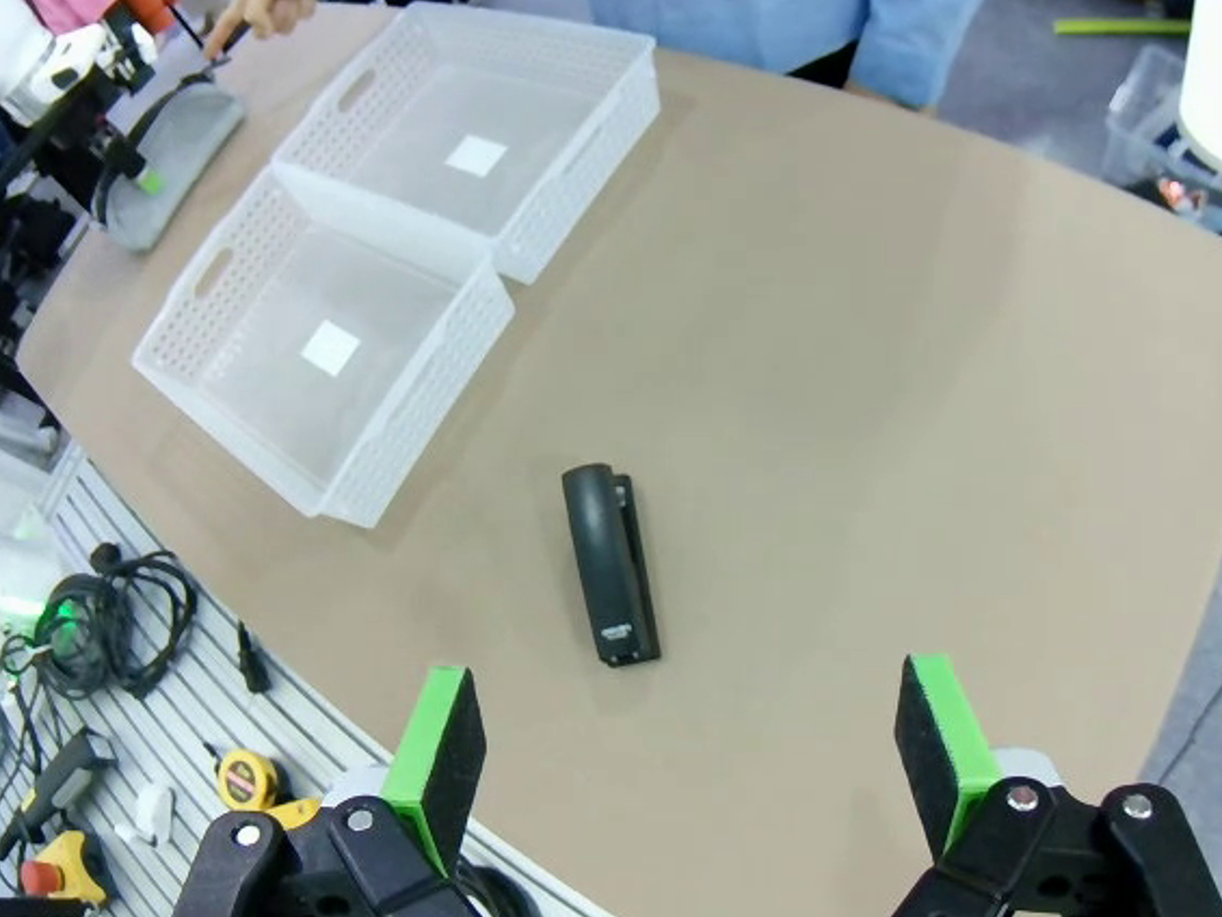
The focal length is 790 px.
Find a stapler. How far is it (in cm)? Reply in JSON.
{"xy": [606, 565], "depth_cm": 43.9}
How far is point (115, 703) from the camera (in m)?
0.69
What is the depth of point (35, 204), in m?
2.25
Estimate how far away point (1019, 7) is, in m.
1.76
